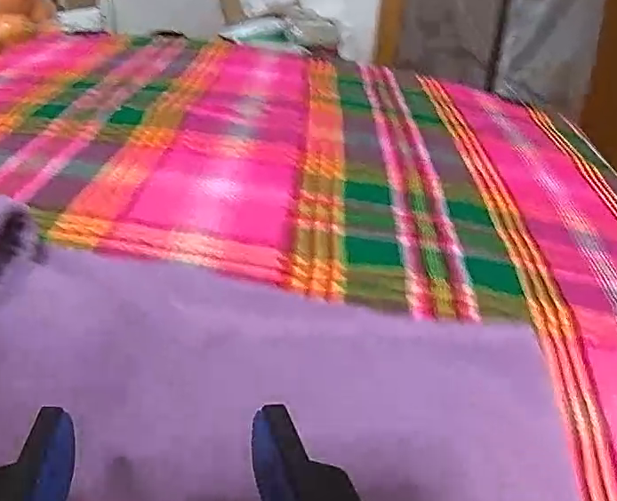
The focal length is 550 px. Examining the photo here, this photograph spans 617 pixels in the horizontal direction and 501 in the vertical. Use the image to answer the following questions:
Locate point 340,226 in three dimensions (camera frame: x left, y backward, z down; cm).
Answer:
(-2.0, -33.8, -1.4)

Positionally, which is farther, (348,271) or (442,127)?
(442,127)

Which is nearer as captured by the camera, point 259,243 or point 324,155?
point 259,243

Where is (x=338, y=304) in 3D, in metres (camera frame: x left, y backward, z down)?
(-0.015, -0.269, 0.026)

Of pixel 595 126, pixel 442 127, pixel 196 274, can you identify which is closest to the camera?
pixel 196 274

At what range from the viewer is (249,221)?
0.327 meters

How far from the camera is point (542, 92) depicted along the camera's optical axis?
181.8cm

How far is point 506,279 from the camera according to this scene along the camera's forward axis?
0.323m

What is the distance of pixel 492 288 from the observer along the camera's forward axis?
31.1 centimetres

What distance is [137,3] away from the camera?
144.2cm

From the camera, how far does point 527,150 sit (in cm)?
52.1

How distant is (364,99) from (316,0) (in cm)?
104.6

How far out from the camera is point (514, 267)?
33.4 centimetres

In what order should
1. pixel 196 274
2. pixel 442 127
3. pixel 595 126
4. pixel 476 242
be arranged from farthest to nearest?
pixel 595 126, pixel 442 127, pixel 476 242, pixel 196 274

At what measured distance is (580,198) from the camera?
0.449 meters

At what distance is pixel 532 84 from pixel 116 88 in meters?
1.708

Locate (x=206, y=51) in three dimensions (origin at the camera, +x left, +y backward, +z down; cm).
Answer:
(11.8, -64.6, -25.1)

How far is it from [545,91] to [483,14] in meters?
0.364

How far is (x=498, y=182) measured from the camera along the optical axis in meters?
0.438

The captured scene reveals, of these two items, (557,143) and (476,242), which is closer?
(476,242)

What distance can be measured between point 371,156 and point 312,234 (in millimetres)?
135

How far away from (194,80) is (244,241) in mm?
297

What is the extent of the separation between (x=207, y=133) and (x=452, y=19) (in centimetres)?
155.5
